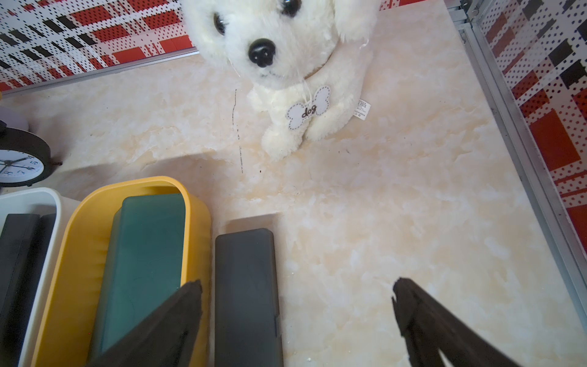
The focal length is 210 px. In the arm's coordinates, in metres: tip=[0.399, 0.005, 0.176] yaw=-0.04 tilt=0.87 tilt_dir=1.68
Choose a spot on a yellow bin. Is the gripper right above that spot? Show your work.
Yellow bin: pixel (62, 348)
Going straight down, the gripper lands at: (318, 281)
Offset right in the image ≈ -0.278 m
Offset up in the image ≈ -0.065 m
Image right, in the arm's axes = (cos(yaw), sin(yaw)) = (cos(-0.04), sin(-0.04)) = (0.999, -0.040)
Image up, in the arm's axes = (-sin(yaw), cos(yaw)) = (0.040, 0.999)
Move = offset right × image right + offset up × image up = -0.278 × (0.999, -0.040) + (-0.065) × (0.040, 0.999) = (-0.280, -0.054) m
New position = tip + move = (0.399, 0.005) + (-0.280, -0.054) = (0.119, -0.049) m
Distance to move = √((-0.280)² + (-0.054)²) = 0.285 m
Lined up (within 0.02 m)? 0.285 ≥ 0.02, so no
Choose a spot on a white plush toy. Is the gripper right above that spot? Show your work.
White plush toy: pixel (296, 45)
Going straight down, the gripper lands at: (318, 281)
Offset right in the image ≈ 0.000 m
Offset up in the image ≈ 0.145 m
Image right, in the arm's axes = (cos(yaw), sin(yaw)) = (cos(-0.04), sin(-0.04)) = (0.999, -0.040)
Image up, in the arm's axes = (-sin(yaw), cos(yaw)) = (0.040, 0.999)
Move = offset right × image right + offset up × image up = 0.000 × (0.999, -0.040) + 0.145 × (0.040, 0.999) = (0.006, 0.145) m
New position = tip + move = (0.399, 0.005) + (0.006, 0.145) = (0.405, 0.150) m
Distance to move = √(0.006² + 0.145²) = 0.145 m
Lined up (within 0.02 m)? 0.145 ≥ 0.02, so no
